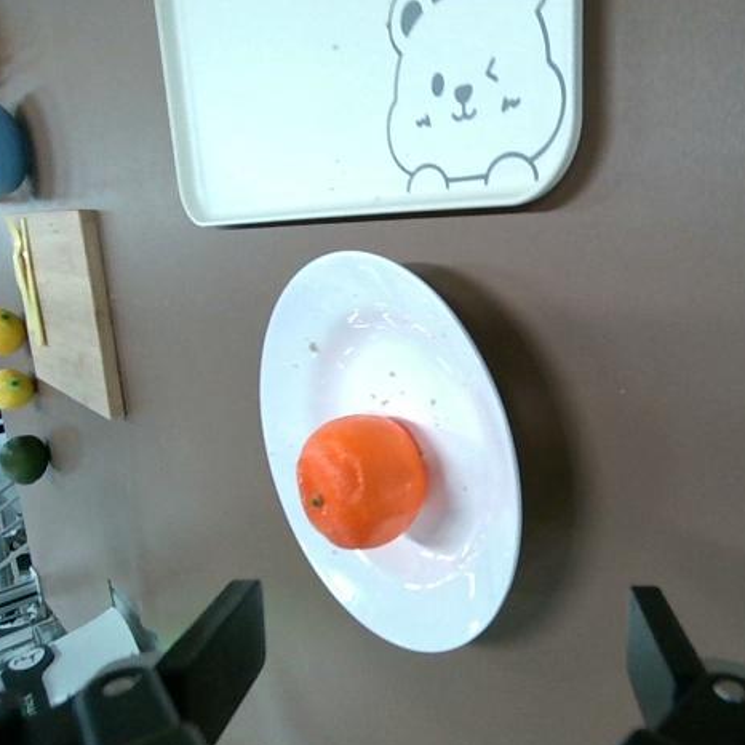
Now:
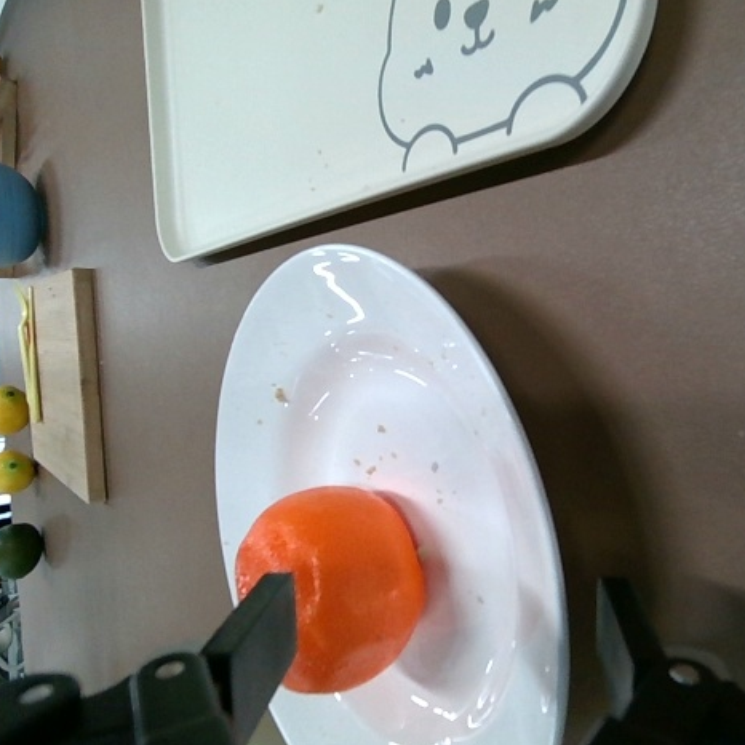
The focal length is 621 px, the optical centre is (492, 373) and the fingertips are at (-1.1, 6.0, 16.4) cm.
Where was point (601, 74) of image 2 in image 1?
[548, 163]
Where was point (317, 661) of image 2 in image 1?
[362, 527]
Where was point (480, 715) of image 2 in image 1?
[465, 561]
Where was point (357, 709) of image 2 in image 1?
[377, 563]
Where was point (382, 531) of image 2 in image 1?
[399, 445]
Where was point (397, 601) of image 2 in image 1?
[410, 490]
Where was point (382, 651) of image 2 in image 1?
[401, 522]
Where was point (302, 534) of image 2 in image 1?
[348, 448]
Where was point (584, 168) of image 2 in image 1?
[536, 217]
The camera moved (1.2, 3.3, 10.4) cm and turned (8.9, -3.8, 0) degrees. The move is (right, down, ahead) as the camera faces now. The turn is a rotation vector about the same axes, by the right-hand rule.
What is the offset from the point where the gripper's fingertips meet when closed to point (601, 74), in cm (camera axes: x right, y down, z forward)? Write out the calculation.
Match in image 1: (548, 163)
Lens distortion: small
With the camera's turn undone = (548, 163) rotated by (-8.9, 3.8, 0) degrees = (587, 265)
Parallax in y = 265 − 74 = 191 px
Pixels from centre = 265 − 373 = -108 px
Depth = (focal length × move down − pixels from centre × move ahead) ÷ parallax = (621 × 3.3 − (-108) × 10.4) ÷ 191 = (2049.3 − (-1123.2)) ÷ 191 = 3172.5 ÷ 191 = 16.6 cm
Right of the camera = (x − centre x) × depth ÷ focal length = (601 − 492) × 16.6 ÷ 621 = 2.9 cm
Down from the camera = (y − centre y) × depth ÷ focal length = (74 − 373) × 16.6 ÷ 621 = -8.0 cm
From the fingertips = (right, down, depth) − fingertips = (2.9, -8.0, 16.6) − (-1.1, 6.0, 16.4) = (4.0, -14.0, 0.2) cm
Between the fingers? no
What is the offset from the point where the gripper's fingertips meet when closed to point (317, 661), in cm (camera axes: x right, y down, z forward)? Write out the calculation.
Match in image 1: (362, 527)
Lens distortion: small
With the camera's turn undone = (362, 527) rotated by (-8.9, 3.8, 0) degrees = (399, 632)
Parallax in x = 399 − 317 = 82 px
Pixels from centre = 399 − 492 = -93 px
Depth = (focal length × move right − pixels from centre × move ahead) ÷ parallax = (621 × 1.2 − (-93) × 10.4) ÷ 82 = (745.2 − (-967.2)) ÷ 82 = 1712.4 ÷ 82 = 20.9 cm
Right of the camera = (x − centre x) × depth ÷ focal length = (317 − 492) × 20.9 ÷ 621 = -5.9 cm
Down from the camera = (y − centre y) × depth ÷ focal length = (661 − 373) × 20.9 ÷ 621 = 9.7 cm
From the fingertips = (right, down, depth) − fingertips = (-5.9, 9.7, 20.9) − (-1.1, 6.0, 16.4) = (-4.8, 3.7, 4.5) cm
Between the fingers? no
